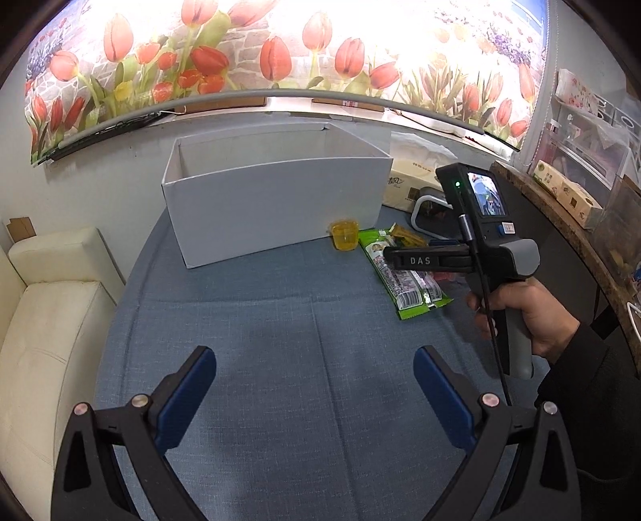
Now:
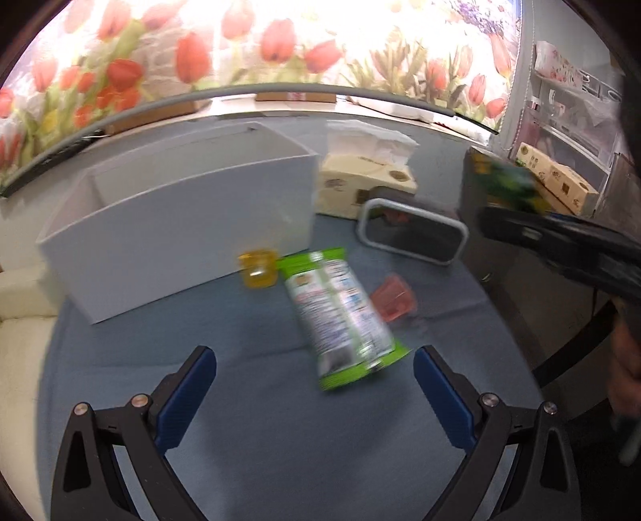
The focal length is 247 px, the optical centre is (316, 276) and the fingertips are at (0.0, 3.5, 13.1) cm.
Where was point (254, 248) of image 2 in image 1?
[341, 221]
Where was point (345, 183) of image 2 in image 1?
[402, 182]
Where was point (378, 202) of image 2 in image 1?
[429, 199]
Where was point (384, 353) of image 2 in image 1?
[436, 299]
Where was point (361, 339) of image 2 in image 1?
[422, 288]
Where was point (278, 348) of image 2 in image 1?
[365, 290]
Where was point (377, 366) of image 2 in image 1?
[433, 307]
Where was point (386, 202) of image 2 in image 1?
[435, 199]
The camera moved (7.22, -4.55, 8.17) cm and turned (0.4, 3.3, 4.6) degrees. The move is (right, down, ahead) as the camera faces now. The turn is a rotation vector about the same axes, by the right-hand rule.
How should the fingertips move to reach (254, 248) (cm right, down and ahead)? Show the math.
Match in image 1: (341, 221)
Lens distortion: small
With the camera's turn undone = (341, 221) rotated by (-0.4, -3.3, -4.6) degrees = (322, 222)
Shift in x = 322 - 254 = 68 px
Pixels from centre = 322 - 316 = 6 px
Depth = (focal length * move right - pixels from centre * move ahead) / shift = (247 * 7.22 - 6 * 8.17) / 68 = (1783.34 - 49.02) / 68 = 1734.32 / 68 = 25.5 cm
Right of the camera ≈ -6.6 cm
Down from the camera ≈ -3.0 cm
Offset = (right, down, depth) - fingertips = (-6.6, -3.0, 25.5) - (0.0, 3.5, 13.1) = (-6.6, -6.5, 12.4) cm
If I closed now, would that point be between the fingertips? no
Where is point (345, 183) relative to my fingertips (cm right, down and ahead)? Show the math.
Match in image 1: (402, 182)
Lens distortion: too large to triangulate
Estimated depth ≈ 30.7 cm
Right of the camera ≈ 3.8 cm
Down from the camera ≈ -12.3 cm
Offset = (right, down, depth) - fingertips = (3.8, -12.3, 30.7) - (0.0, 3.5, 13.1) = (3.8, -15.8, 17.6) cm
If I closed now, would that point be between the fingertips? no
